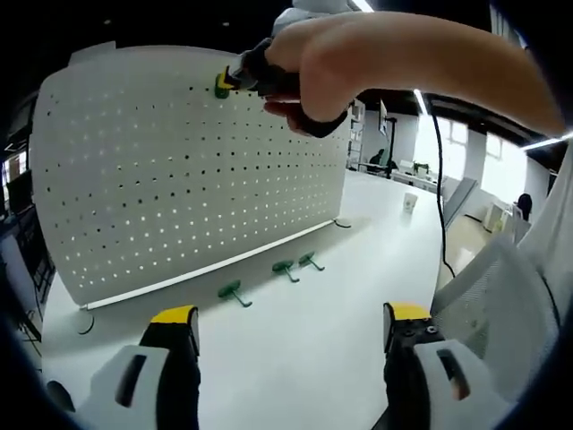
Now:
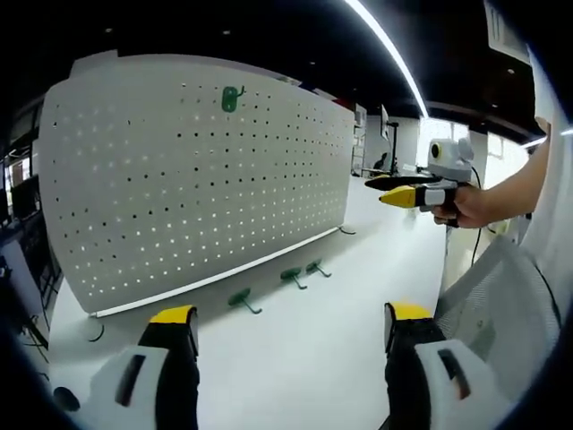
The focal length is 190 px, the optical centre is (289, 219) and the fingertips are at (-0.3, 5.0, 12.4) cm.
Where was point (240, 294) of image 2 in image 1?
[230, 286]
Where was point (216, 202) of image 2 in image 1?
[207, 190]
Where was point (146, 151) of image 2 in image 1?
[138, 139]
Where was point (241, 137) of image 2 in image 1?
[234, 125]
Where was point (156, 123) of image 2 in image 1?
[148, 110]
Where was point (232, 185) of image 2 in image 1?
[224, 174]
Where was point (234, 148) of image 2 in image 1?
[226, 136]
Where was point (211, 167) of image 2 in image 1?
[203, 155]
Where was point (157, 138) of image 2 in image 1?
[150, 126]
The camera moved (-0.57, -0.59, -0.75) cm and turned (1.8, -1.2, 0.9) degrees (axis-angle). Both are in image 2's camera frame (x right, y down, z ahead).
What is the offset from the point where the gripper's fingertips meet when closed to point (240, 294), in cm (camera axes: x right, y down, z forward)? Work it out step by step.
Same point in image 1: (230, 286)
Lens distortion: small
Without the rotation = (230, 286) rotated by (-1.8, 1.2, -0.9) degrees = (235, 293)
Parallax in x = 235 − 240 = -5 px, too small to triangulate
Depth ≈ 28.6 cm
Right of the camera ≈ -8.0 cm
Down from the camera ≈ 12.2 cm
Offset = (right, down, depth) − fingertips = (-8.0, 12.2, 28.6) − (-0.3, 5.0, 12.4) = (-7.7, 7.2, 16.2) cm
Is that point where the fingertips would close? no
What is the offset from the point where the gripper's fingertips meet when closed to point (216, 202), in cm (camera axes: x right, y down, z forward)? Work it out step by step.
Same point in image 1: (207, 190)
Lens distortion: small
Without the rotation = (207, 190) rotated by (-1.8, 1.2, -0.9) degrees = (212, 198)
Parallax in x = 212 − 216 = -4 px, too small to triangulate
Depth ≈ 29.0 cm
Right of the camera ≈ -11.8 cm
Down from the camera ≈ -2.8 cm
Offset = (right, down, depth) − fingertips = (-11.8, -2.8, 29.0) − (-0.3, 5.0, 12.4) = (-11.5, -7.8, 16.6) cm
Is that point where the fingertips would close? no
